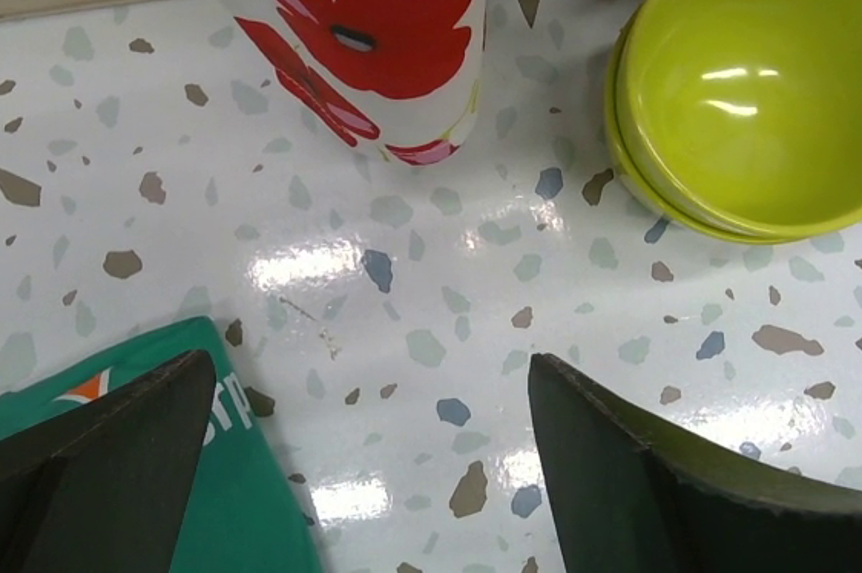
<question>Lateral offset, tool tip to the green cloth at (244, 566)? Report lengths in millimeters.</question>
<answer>left by 52 millimeters</answer>
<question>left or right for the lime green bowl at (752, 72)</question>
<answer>right</answer>
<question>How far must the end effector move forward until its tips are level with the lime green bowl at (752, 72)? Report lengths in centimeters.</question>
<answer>14.2 centimeters</answer>
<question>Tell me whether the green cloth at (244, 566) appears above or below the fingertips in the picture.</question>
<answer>below</answer>
